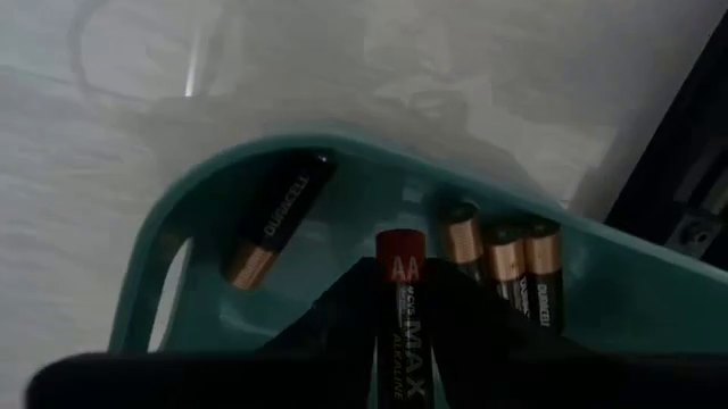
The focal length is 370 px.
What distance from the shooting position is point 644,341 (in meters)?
0.12

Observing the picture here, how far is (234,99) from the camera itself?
0.11m

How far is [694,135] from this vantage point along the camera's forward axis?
0.389ft

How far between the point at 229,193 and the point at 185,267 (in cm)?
3.2

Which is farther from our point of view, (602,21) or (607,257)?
(607,257)

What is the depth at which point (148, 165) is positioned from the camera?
11.4 cm

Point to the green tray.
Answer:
(172,256)

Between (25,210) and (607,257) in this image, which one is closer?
(25,210)

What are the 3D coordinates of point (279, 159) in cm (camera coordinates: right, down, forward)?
(-2.6, -1.4, 11.0)

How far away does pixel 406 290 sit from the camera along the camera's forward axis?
0.296 ft

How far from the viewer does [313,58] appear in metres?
0.11

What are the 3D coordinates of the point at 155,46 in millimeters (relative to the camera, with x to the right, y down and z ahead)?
(-58, -44, 101)

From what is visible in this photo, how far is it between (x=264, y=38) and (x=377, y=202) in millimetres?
61

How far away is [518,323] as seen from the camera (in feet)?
0.21

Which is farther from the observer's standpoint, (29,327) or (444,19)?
(29,327)

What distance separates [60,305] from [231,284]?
7.0cm

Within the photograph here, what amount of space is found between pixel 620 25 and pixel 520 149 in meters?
0.05

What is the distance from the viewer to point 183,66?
10.4 cm
